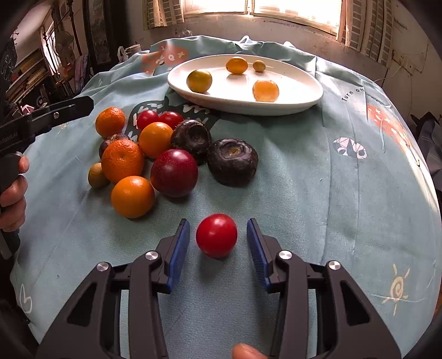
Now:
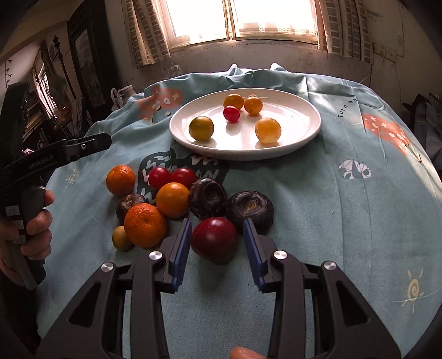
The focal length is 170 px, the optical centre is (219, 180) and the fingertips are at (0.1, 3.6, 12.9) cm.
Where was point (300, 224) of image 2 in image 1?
[285, 180]
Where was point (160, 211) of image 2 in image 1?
[141, 149]
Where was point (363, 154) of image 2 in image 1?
[361, 135]
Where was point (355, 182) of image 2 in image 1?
[348, 159]
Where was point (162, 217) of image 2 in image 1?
[140, 156]
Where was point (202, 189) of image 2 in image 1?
[187, 129]
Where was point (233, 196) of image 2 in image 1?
[218, 140]
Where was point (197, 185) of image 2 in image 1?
[183, 124]
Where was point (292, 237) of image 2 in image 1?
[275, 192]
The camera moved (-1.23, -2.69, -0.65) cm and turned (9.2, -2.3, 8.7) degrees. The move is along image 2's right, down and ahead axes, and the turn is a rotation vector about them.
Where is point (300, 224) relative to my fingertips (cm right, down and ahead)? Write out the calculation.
Same point in image 1: (285, 180)
Lens distortion: too large to triangulate
Depth by eye ≈ 13.9 cm
Right of the camera ≈ 7.4 cm
Down from the camera ≈ 4.1 cm
From the fingertips = (right, down, depth) − fingertips = (7.4, 4.1, 13.9) − (0.1, 3.6, 12.9) = (7.3, 0.5, 1.0) cm
Would closing now pinch that exact spot? no
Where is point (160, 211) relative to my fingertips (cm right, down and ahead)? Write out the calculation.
Same point in image 1: (141, 149)
Lens distortion: too large to triangulate
Depth by eye ≈ 16.7 cm
Right of the camera ≈ -6.1 cm
Down from the camera ≈ 3.2 cm
From the fingertips = (right, down, depth) − fingertips = (-6.1, 3.2, 16.7) − (0.1, 3.6, 12.9) = (-6.2, -0.4, 3.8) cm
Would closing now pinch that exact spot? no
